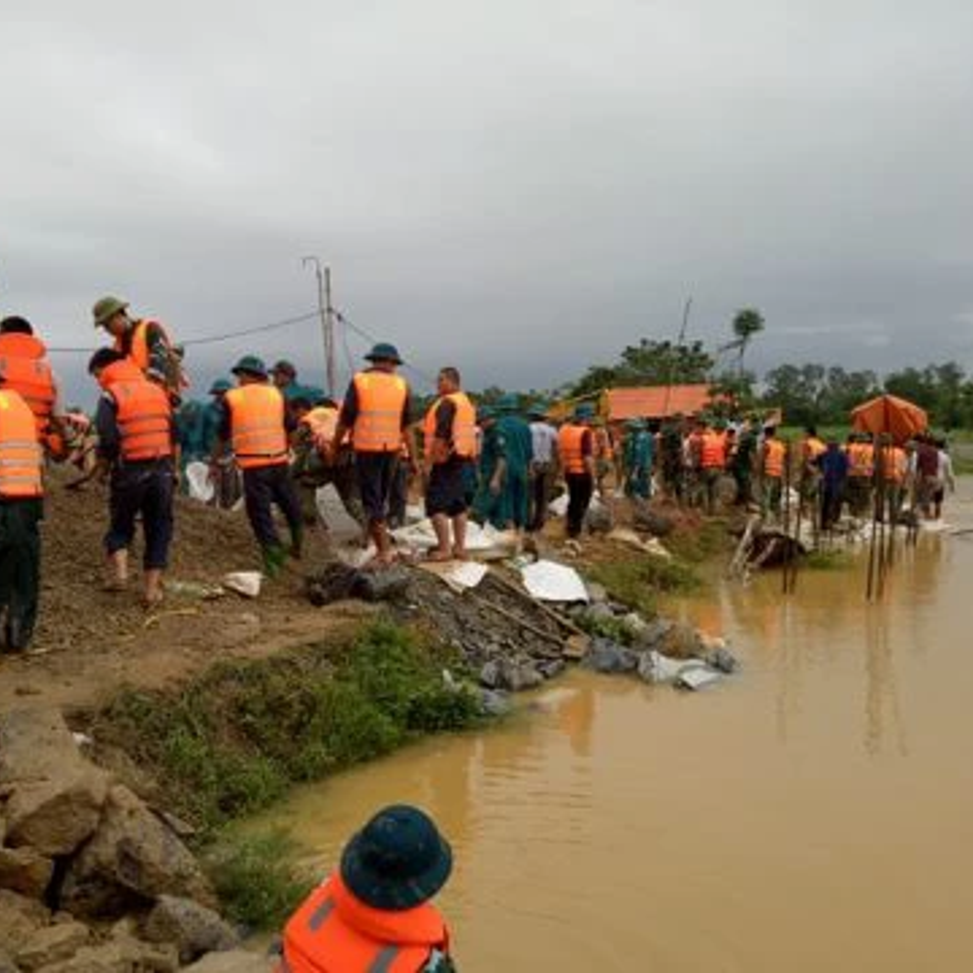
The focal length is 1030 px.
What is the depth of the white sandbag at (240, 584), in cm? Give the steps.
Endpoints: (221, 582), (264, 582)
Actual span: about 33.4 cm
Span in pixels = 264 - 221 = 43 px
Depth = focal length * actual span / span in pixels = 1030 * 33.4 / 43 = 800.0 cm
